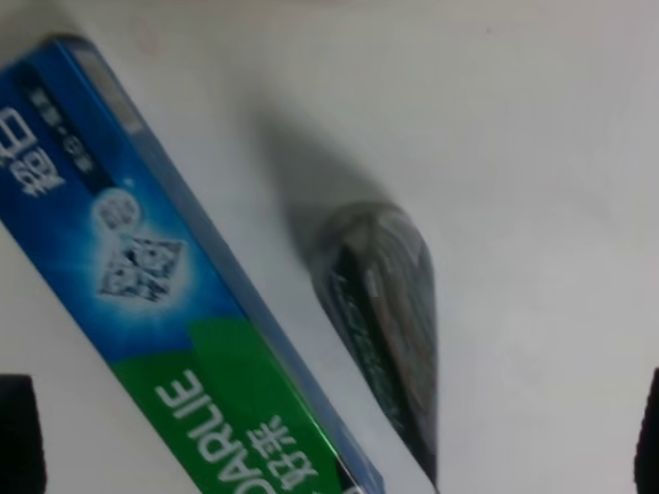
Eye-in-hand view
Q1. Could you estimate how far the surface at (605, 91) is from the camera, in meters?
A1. Looks like 0.304 meters.

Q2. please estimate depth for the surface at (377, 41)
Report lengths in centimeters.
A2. I'd say 29.7 centimeters.

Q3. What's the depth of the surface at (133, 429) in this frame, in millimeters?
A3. That's 333 millimeters.

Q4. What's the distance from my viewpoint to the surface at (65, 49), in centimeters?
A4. The camera is 25.7 centimeters from the surface at (65, 49).

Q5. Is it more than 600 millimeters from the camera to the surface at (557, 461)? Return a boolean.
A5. False

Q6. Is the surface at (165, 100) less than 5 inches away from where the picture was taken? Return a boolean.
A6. False

